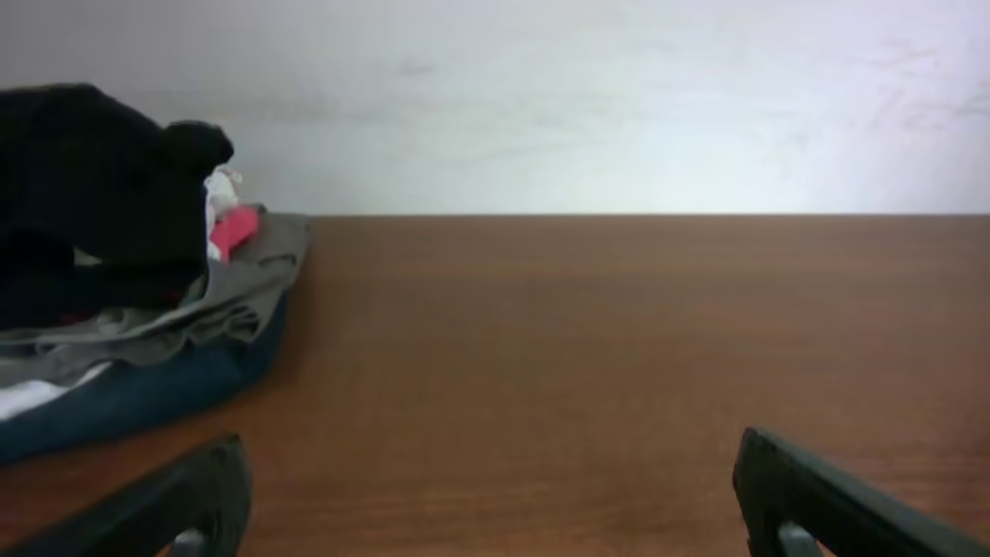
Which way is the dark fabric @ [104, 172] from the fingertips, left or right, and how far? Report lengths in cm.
My estimate is 22.3 cm to the left.
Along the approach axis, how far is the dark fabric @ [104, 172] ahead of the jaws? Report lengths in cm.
Around 21.0 cm forward.
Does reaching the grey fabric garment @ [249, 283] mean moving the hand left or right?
Left, judging by the image.
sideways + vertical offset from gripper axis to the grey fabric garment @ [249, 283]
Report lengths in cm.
It's 16.5 cm to the left and 7.8 cm down in the gripper's frame.
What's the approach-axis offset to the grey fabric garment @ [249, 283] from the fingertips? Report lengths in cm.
22.8 cm in the pointing direction.
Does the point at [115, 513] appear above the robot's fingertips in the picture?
No.
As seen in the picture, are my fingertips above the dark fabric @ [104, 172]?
No.
